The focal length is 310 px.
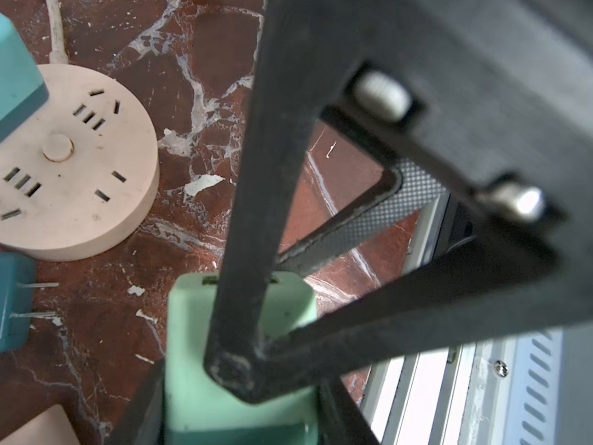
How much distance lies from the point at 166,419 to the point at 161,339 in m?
0.100

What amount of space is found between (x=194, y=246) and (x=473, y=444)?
212 mm

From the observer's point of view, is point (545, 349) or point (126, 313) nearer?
point (126, 313)

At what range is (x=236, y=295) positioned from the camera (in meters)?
0.061

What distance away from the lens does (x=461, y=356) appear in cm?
24.1

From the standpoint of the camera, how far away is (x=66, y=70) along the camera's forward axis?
5.98 inches

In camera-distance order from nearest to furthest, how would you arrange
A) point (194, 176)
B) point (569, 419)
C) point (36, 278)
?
1. point (36, 278)
2. point (194, 176)
3. point (569, 419)

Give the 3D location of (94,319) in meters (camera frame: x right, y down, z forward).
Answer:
(-0.109, 0.049, 0.154)

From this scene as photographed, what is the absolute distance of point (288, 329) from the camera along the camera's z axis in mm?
80

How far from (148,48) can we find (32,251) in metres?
0.156

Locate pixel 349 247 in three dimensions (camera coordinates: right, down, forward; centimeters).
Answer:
(1.7, 0.8, 11.3)

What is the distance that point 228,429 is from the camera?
0.077 metres

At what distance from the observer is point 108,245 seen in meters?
0.158

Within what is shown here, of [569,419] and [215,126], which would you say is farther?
[569,419]

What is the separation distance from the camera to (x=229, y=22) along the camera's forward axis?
24.3cm

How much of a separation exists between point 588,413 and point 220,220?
0.298 metres

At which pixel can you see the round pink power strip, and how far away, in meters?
(60, 176), 0.138 meters

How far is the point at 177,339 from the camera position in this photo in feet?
0.242
